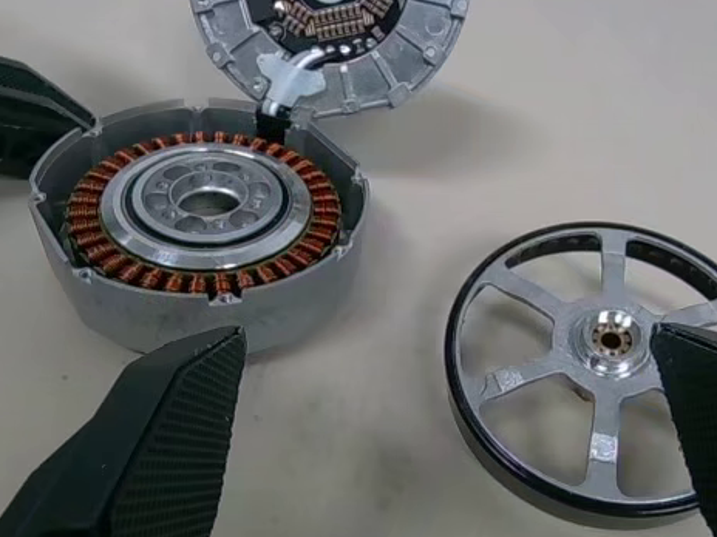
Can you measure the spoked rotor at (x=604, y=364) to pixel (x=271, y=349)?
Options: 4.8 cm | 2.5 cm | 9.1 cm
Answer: 9.1 cm
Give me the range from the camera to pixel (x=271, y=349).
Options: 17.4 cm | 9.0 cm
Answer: 17.4 cm
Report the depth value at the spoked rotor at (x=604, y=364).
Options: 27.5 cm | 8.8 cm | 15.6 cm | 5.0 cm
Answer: 15.6 cm
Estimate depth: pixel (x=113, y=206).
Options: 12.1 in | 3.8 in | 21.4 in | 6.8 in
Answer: 6.8 in
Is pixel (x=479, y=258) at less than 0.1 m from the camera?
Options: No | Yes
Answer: No
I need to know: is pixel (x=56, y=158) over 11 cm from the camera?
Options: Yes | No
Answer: Yes
